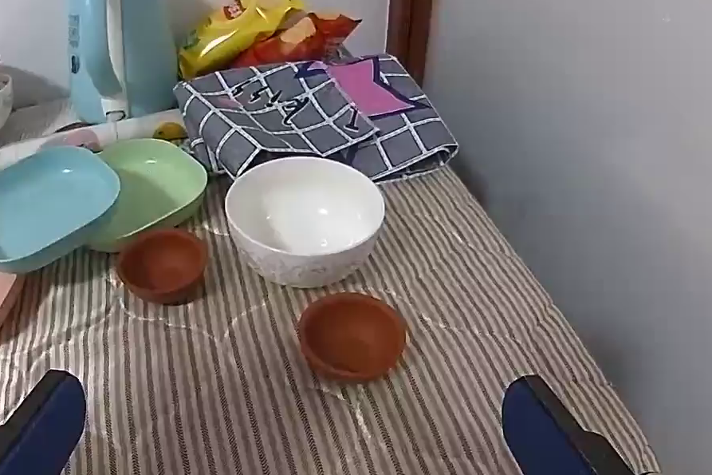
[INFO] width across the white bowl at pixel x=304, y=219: 11.5cm
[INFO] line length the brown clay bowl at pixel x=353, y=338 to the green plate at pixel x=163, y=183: 25.5cm
